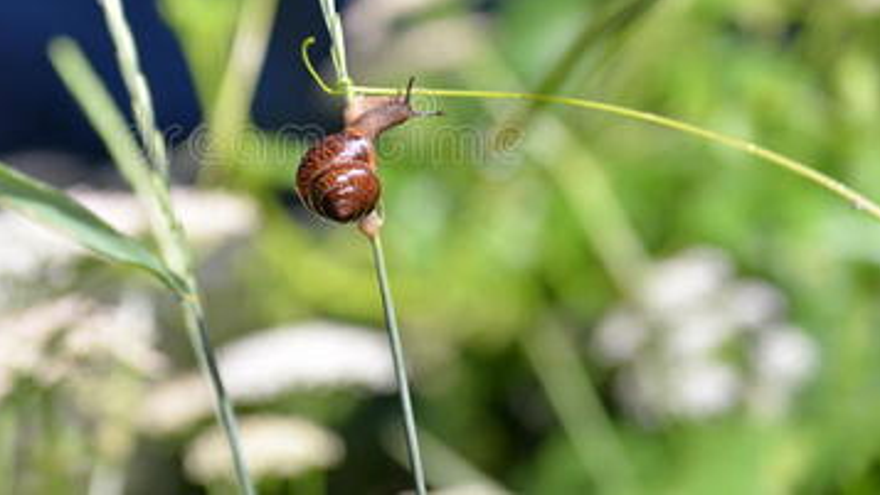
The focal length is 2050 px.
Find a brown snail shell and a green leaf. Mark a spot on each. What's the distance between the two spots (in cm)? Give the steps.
Brown snail shell: pixel (351, 161), depth ≈ 33.1 cm
Green leaf: pixel (48, 210), depth ≈ 35.1 cm
Difference in the image plane ≈ 5.2 cm
Depth difference = 35.1 - 33.1 = 2.0 cm
Distance = √(difference in the image plane² + depth difference²) = √(5.2² + 2.0²) = 5.6 cm
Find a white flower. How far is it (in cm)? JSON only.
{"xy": [277, 370], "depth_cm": 60.1}
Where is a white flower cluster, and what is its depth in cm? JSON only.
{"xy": [3, 262], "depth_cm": 52.8}
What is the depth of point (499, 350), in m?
0.79
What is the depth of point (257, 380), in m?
0.59
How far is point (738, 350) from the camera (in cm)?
66.4
